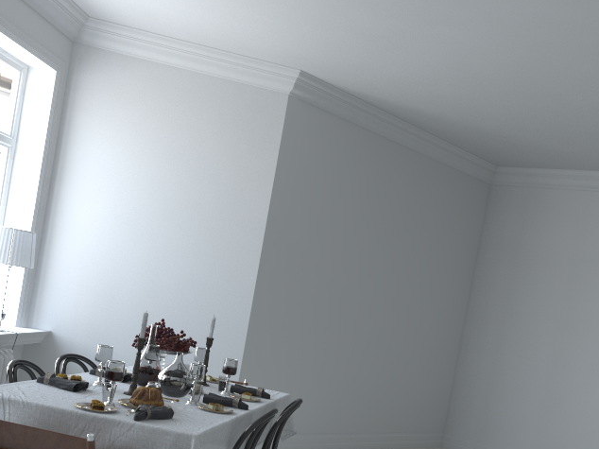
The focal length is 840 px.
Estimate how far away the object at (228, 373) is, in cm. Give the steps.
Edge pixels: (231, 358), (227, 394)
True size ~ 21.3 cm
Size in pixels = sqrt((231 - 227)**2 + (394 - 358)**2) = 36 px
Depth = focal length * true size / size in pixels = 840 * 21.3 / 36 = 497.0 cm
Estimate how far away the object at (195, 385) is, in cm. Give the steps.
Edge pixels: (197, 362), (195, 404)
True size ~ 22.1 cm
Size in pixels = sqrt((197 - 195)**2 + (404 - 362)**2) = 42 px
Depth = focal length * true size / size in pixels = 840 * 22.1 / 42 = 442.0 cm
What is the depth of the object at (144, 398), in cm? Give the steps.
Edge pixels: (129, 399), (163, 400)
True size ~ 16.5 cm
Size in pixels = sqrt((163 - 129)**2 + (400 - 399)**2) = 34 px
Depth = focal length * true size / size in pixels = 840 * 16.5 / 34 = 407.6 cm
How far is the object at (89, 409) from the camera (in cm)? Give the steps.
Edge pixels: (74, 405), (116, 409)
True size ~ 18.9 cm
Size in pixels = sqrt((116 - 74)**2 + (409 - 405)**2) = 42 px
Depth = focal length * true size / size in pixels = 840 * 18.9 / 42 = 378.0 cm
